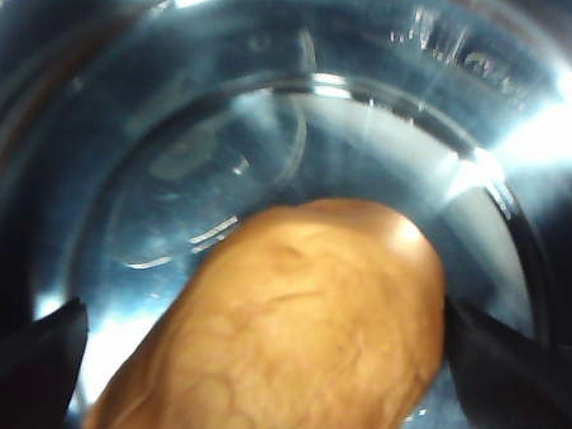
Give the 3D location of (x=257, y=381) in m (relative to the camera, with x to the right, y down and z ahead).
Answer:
(-0.005, 0.028, 0.097)

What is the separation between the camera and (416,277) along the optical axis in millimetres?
110

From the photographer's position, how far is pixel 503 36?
13.2cm

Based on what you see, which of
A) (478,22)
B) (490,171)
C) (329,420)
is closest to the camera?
(329,420)

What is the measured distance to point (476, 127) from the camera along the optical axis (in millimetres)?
153

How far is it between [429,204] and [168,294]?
0.273ft

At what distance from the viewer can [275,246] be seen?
4.14 inches

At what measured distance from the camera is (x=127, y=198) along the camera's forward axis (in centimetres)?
17.7

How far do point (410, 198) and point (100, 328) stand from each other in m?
0.099

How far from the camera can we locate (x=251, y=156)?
175mm

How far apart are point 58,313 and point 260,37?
9.0cm

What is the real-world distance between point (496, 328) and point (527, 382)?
1.7 centimetres

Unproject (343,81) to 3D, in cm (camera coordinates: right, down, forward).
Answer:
(1.7, -3.9, 16.5)

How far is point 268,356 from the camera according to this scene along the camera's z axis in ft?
0.320

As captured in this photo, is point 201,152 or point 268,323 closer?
point 268,323

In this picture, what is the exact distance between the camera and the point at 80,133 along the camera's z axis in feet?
0.538

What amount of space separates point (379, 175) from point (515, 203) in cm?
3.7

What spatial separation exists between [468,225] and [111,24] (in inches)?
4.37

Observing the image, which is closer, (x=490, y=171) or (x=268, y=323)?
(x=268, y=323)

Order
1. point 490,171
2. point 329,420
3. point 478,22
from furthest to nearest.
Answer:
1. point 490,171
2. point 478,22
3. point 329,420

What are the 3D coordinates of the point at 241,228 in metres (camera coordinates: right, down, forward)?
(-0.009, 0.003, 0.112)

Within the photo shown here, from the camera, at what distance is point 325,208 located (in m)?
0.114
